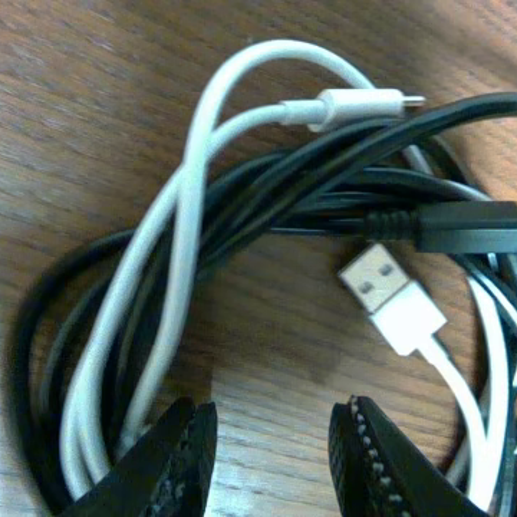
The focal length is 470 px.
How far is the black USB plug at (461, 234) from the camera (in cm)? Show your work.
Actual size ≈ 1.0 cm
Opposite edges: (461, 201), (461, 253)
Size in pixels = 253 − 201 = 52 px
Depth = focal length × actual size ÷ size in pixels = 470 × 1.0 ÷ 52 = 9.0 cm
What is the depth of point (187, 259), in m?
0.082
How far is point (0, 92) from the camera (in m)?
0.084
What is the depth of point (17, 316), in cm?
9.0
